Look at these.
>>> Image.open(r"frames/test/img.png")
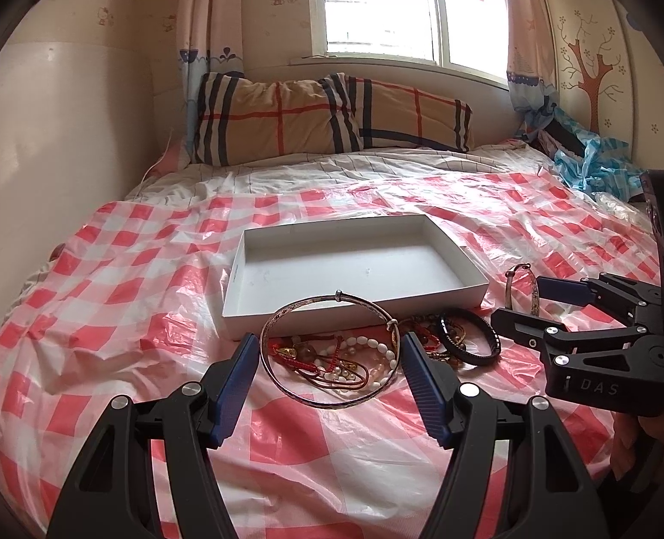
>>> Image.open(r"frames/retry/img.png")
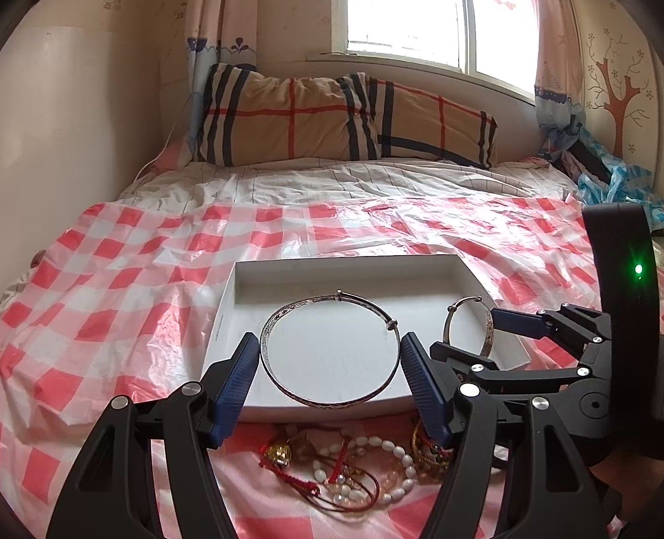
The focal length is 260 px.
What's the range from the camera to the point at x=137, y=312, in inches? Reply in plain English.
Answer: The camera sees the point at x=137, y=312 at a depth of 9.7 inches.
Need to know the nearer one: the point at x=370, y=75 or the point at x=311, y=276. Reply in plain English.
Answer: Weighing the point at x=370, y=75 against the point at x=311, y=276 for camera distance, the nearer is the point at x=311, y=276.
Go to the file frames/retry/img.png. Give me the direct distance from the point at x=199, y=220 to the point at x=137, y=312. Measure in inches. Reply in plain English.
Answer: The distance separating the point at x=199, y=220 and the point at x=137, y=312 is roughly 11.3 inches.
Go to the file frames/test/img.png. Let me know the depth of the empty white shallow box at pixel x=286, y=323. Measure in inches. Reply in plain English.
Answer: The distance between the lens and the empty white shallow box at pixel x=286, y=323 is 9.6 inches.
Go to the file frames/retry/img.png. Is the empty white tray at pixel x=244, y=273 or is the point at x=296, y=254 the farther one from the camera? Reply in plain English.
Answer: Between the empty white tray at pixel x=244, y=273 and the point at x=296, y=254, the greater distance from the camera belongs to the point at x=296, y=254.
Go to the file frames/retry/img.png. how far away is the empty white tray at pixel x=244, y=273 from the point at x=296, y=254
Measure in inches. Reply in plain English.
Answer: A string stretched from the point at x=296, y=254 to the empty white tray at pixel x=244, y=273 would measure 4.3 inches.
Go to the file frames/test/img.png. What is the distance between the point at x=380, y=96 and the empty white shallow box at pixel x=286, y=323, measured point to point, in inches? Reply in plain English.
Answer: Going straight from the point at x=380, y=96 to the empty white shallow box at pixel x=286, y=323 covers 40.2 inches.
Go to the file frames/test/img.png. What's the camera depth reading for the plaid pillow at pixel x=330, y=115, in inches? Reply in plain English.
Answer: The z-distance from the camera to the plaid pillow at pixel x=330, y=115 is 34.0 inches.
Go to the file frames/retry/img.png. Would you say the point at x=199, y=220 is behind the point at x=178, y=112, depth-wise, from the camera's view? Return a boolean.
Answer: False
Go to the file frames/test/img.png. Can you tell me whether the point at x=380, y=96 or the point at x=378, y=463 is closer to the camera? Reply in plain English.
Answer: Looking at the point at x=380, y=96 and the point at x=378, y=463, what sits nearer the lens is the point at x=378, y=463.
